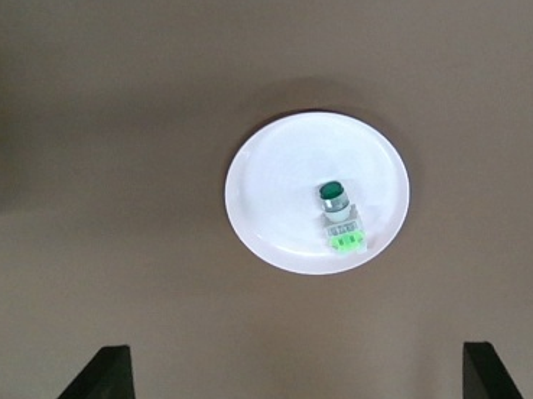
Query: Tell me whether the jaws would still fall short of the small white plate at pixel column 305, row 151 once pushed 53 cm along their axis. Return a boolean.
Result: false
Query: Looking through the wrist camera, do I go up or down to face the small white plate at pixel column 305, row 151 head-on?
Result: up
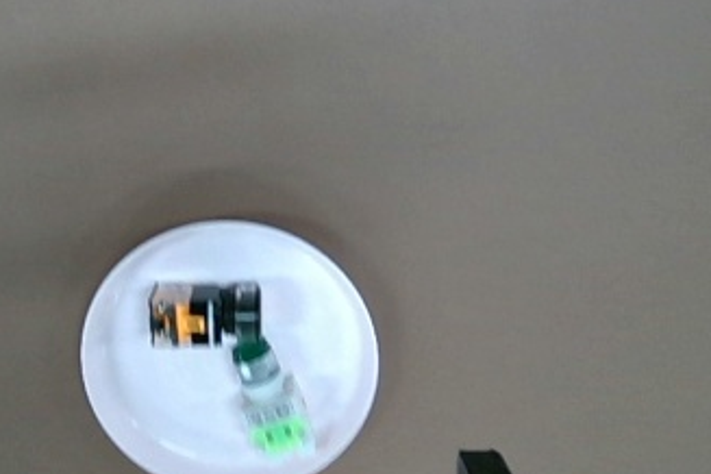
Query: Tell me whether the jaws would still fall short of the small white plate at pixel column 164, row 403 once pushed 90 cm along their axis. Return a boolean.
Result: false
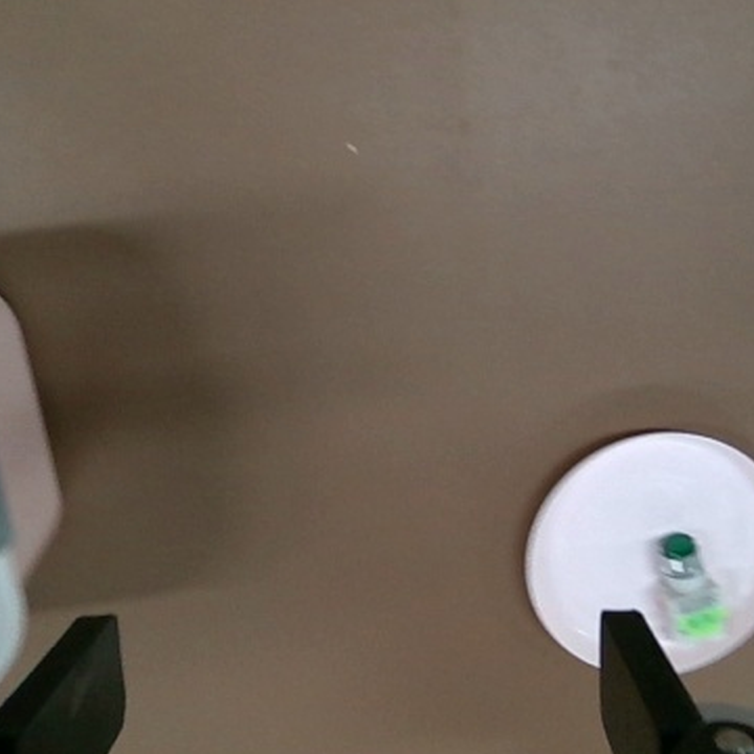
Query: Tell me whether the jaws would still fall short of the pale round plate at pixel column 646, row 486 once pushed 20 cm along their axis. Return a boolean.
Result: true
